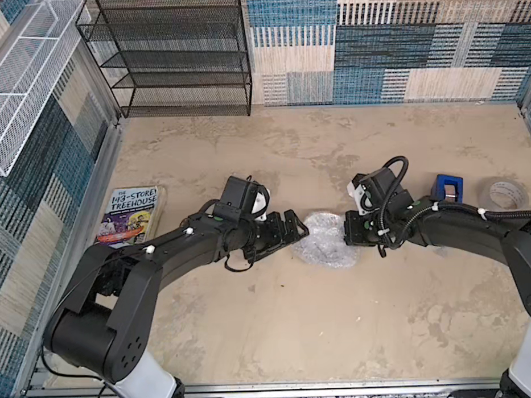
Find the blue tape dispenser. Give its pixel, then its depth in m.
(440, 182), 0.999 m
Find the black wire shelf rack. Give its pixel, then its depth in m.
(158, 51), 1.121 m
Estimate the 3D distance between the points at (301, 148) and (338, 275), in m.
0.373
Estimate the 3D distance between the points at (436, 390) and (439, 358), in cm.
5.5
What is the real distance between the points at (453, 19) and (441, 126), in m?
0.286
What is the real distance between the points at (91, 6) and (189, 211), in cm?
50.5
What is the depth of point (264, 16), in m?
1.049
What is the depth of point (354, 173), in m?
1.096
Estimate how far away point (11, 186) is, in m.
0.836
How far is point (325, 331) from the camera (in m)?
0.852
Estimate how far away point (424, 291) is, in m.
0.901
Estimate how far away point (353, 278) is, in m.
0.920
